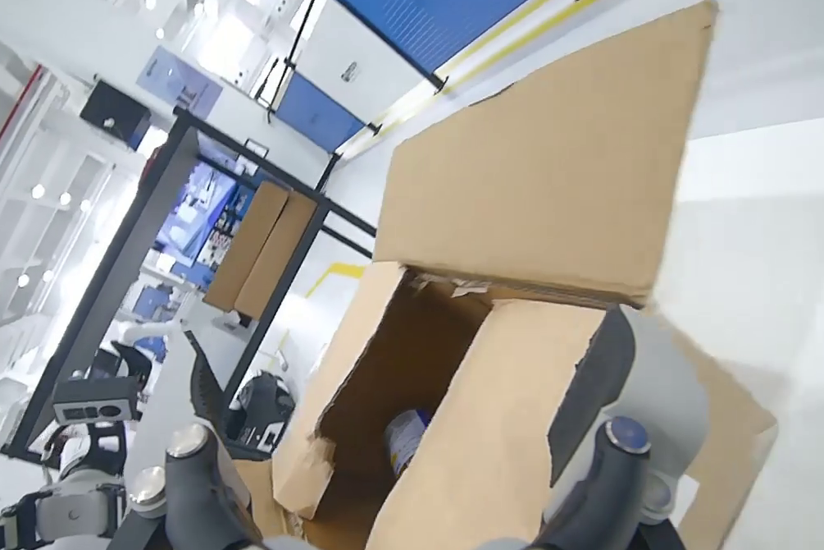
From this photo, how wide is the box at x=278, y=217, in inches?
5in.
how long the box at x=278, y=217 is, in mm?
283mm.
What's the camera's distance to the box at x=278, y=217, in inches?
34in.
